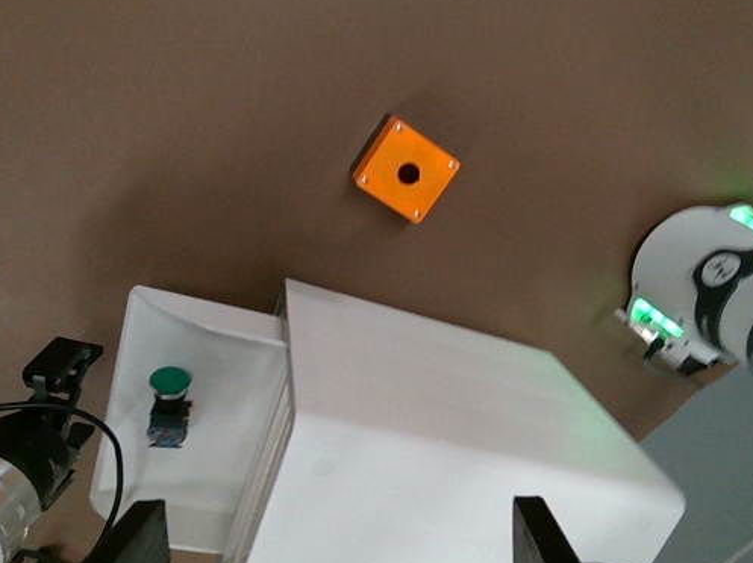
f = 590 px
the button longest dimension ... 8.5 cm
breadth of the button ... 3.6 cm
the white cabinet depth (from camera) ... 44.0 cm
